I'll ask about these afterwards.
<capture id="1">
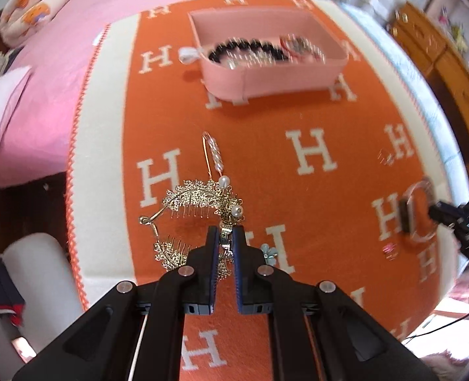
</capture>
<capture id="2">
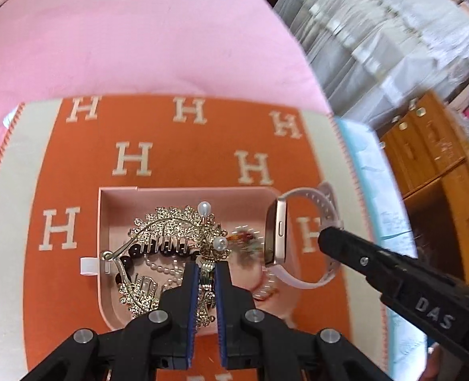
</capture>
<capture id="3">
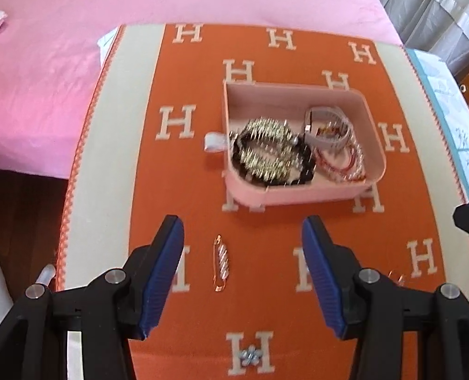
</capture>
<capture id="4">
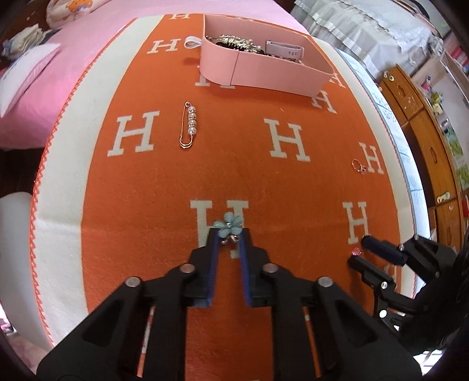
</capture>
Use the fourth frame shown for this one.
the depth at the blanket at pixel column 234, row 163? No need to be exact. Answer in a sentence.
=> The distance from the camera to the blanket at pixel column 234, row 163 is 152 millimetres.
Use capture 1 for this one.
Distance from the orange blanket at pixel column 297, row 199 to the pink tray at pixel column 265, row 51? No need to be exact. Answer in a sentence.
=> The Euclidean distance from the pink tray at pixel column 265, row 51 to the orange blanket at pixel column 297, row 199 measures 184 millimetres.
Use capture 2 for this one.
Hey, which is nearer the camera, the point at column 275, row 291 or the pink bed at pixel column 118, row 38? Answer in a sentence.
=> Between the point at column 275, row 291 and the pink bed at pixel column 118, row 38, the one that comes first in depth is the point at column 275, row 291.
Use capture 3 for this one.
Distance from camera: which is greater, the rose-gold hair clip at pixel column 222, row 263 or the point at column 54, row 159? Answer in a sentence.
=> As for the rose-gold hair clip at pixel column 222, row 263 and the point at column 54, row 159, the farther away is the point at column 54, row 159.
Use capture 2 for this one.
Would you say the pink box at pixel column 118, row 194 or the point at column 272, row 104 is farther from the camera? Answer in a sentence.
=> Of the two, the pink box at pixel column 118, row 194 and the point at column 272, row 104, the farther is the point at column 272, row 104.
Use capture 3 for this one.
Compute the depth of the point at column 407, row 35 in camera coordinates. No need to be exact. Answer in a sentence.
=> The estimated depth of the point at column 407, row 35 from the camera is 1163 millimetres.
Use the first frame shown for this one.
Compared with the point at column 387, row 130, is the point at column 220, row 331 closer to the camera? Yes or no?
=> Yes.
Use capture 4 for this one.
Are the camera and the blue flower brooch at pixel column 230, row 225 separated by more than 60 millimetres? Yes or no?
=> Yes.
